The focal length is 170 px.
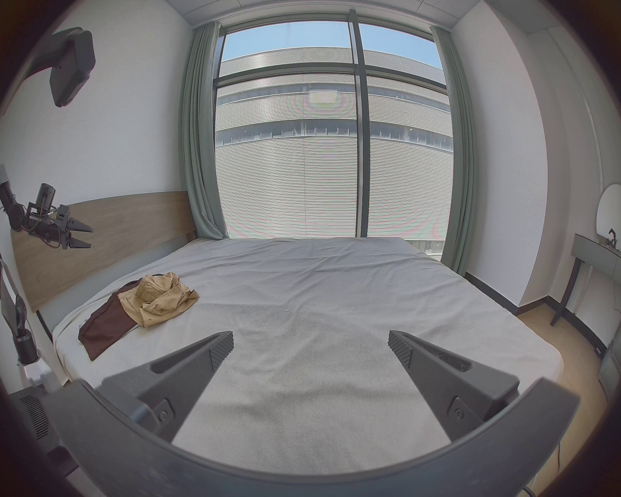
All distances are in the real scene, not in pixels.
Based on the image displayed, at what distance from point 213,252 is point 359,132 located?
153.9 centimetres

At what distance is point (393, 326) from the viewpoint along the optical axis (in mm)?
429

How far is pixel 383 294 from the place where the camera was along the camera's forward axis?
59.9 cm

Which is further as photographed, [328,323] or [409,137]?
[409,137]

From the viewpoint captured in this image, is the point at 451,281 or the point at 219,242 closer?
the point at 451,281

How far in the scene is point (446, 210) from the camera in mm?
1351

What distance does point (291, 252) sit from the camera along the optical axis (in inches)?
43.01

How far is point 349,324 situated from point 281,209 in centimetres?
125.1

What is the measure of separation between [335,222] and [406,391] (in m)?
1.42

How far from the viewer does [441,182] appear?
4.214 feet

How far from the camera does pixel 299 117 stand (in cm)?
126.6

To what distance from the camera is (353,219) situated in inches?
61.18

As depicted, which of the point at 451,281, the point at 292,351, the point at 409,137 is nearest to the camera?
the point at 292,351

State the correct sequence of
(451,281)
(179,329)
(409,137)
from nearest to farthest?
(179,329) < (451,281) < (409,137)

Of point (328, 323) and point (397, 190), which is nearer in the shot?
point (328, 323)

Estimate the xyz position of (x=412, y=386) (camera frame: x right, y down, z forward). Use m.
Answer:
(0.216, 0.288, 0.254)

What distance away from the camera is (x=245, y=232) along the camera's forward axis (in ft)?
5.07

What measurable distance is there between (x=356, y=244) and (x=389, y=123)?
1.13 meters

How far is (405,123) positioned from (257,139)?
4.436 feet

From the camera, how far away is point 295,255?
1.05 meters

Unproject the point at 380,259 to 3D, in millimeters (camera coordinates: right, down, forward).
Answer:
(415, 64, 947)

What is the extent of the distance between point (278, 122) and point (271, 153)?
306 mm

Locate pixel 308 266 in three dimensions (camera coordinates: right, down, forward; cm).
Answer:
(-1.0, 9.3, 86.9)
